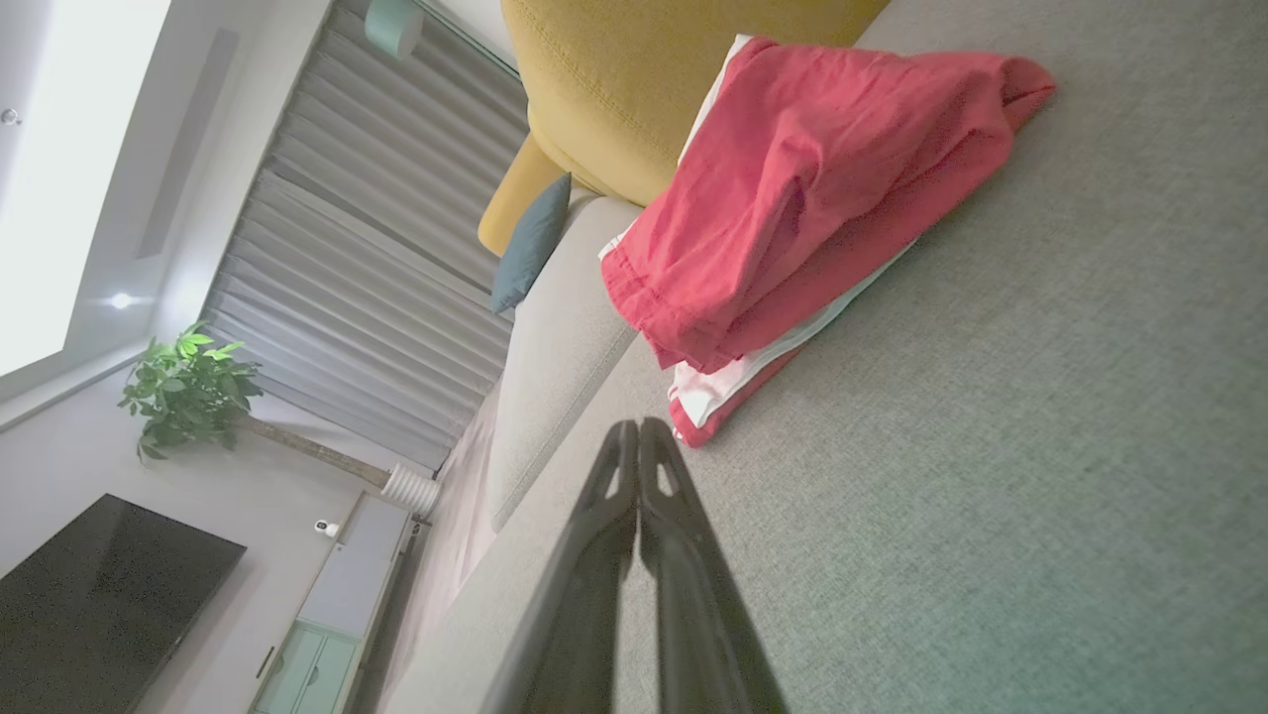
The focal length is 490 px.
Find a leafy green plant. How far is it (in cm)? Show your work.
Location: (188, 392)
Edge pixels: (170, 343), (209, 443)
Size in the image = sqrt((209 - 170)**2 + (443 - 343)**2) = 107 px
Real size ~ 66.3 cm
Depth = focal length * real size / size in the image = 490 * 66.3 / 107 = 303.6 cm
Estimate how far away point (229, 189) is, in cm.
320.0
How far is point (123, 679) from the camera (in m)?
1.852
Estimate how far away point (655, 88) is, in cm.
49.5
